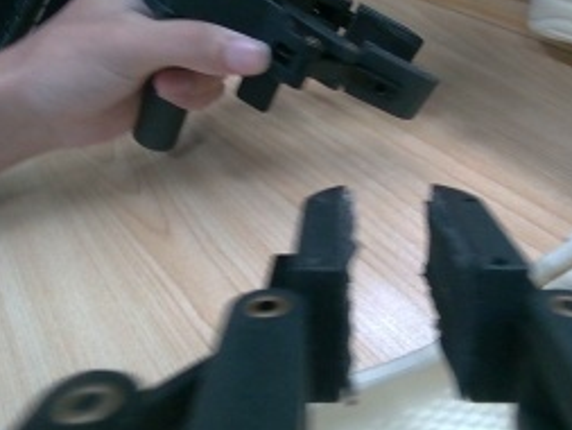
Operator: Compute the depth of the surface at x=139, y=5 in camera coordinates.
Options: 0.121 m | 0.220 m
Robot: 0.220 m
Operator: Nearer to camera: the surface at x=423, y=32, or the surface at x=261, y=170?
Options: the surface at x=423, y=32 | the surface at x=261, y=170
Robot: the surface at x=261, y=170
Operator: Depth reading at the surface at x=261, y=53?
Options: 0.379 m | 0.195 m | 0.736 m
Robot: 0.195 m
Operator: Of the surface at x=274, y=324 and the surface at x=145, y=250, is the latter farther from the camera?
Options: No | Yes
Robot: Yes
Operator: What distance separates the surface at x=57, y=168 from the camera?
Options: 0.572 m | 0.315 m
Robot: 0.315 m
Operator: I'd like to know the distance between the surface at x=261, y=53 and the surface at x=57, y=168.
Options: 0.179 m | 0.260 m
Robot: 0.179 m
Operator: How far from the surface at x=139, y=5 is the surface at x=274, y=324?
Options: 0.496 m | 0.123 m | 0.312 m | 0.196 m
Robot: 0.196 m
